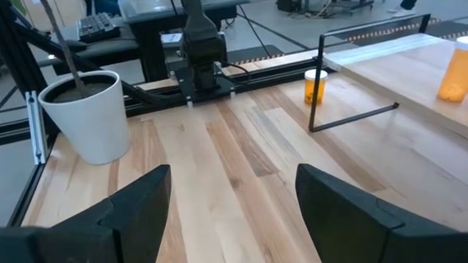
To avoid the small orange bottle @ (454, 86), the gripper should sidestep left.
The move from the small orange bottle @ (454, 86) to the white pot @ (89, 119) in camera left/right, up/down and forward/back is 0.46m to the left, 0.03m down and 0.16m forward.
